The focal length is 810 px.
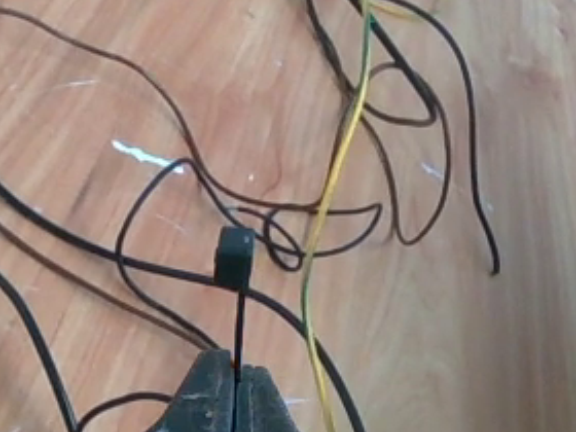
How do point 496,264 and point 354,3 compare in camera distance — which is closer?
point 496,264

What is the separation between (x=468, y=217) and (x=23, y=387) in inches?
8.58

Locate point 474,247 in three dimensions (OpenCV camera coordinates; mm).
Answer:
(78, 14, 344)

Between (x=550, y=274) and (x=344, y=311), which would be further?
(x=550, y=274)

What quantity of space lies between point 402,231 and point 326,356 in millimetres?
79

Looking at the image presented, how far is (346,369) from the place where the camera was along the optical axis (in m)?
0.263

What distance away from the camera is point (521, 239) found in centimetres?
36.8

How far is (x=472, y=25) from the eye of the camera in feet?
1.525

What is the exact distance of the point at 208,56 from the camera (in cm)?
31.4

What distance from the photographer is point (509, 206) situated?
37.9cm

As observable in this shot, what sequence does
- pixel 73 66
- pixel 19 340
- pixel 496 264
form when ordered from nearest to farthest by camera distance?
pixel 19 340, pixel 73 66, pixel 496 264

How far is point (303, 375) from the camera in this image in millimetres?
251

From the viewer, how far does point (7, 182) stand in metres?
0.228

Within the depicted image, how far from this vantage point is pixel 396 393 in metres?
0.269

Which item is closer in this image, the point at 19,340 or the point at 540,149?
the point at 19,340

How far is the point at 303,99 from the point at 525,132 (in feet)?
0.494

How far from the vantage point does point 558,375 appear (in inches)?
12.88

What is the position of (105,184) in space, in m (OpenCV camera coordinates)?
(-0.057, -0.010, 0.248)

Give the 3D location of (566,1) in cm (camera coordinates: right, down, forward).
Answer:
(18.9, -14.5, 57.1)

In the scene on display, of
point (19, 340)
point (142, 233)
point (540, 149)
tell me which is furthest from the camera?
point (540, 149)

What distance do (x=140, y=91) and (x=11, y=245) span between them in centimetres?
8.6

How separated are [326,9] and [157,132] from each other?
142 millimetres

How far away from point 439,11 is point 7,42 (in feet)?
0.861
